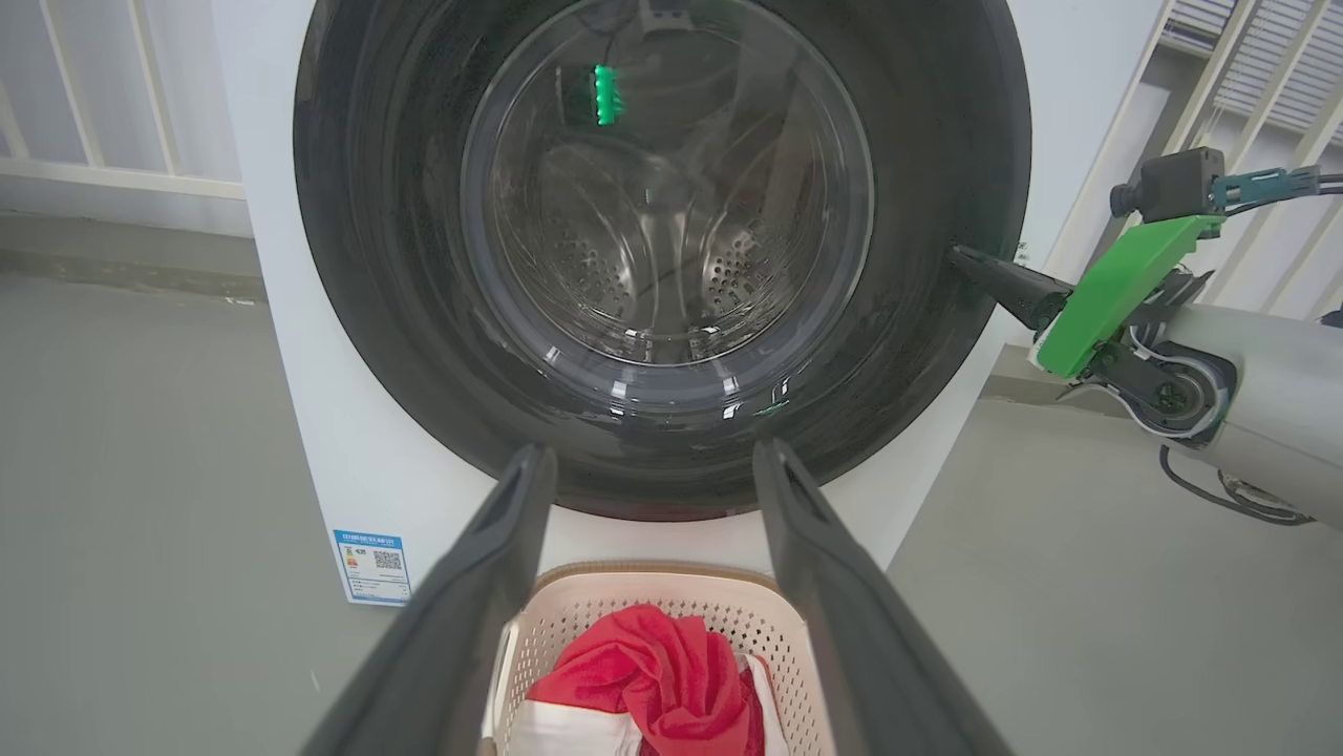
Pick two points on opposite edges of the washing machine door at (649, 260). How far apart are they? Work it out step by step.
Physical size ~ 43.9 cm
Endpoints: (315, 260), (944, 260)
Size in pixels = 944 - 315 = 629 px
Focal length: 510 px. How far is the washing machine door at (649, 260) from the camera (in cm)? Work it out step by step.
Distance = focal length * physical size / size in pixels = 510 * 43.9 / 629 = 35.6 cm
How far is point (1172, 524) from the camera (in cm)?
100.3
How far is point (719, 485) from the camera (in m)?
0.453
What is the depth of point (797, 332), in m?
0.448
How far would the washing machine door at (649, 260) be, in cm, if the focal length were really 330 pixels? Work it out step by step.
Distance = focal length * physical size / size in pixels = 330 * 43.9 / 629 = 23.0 cm
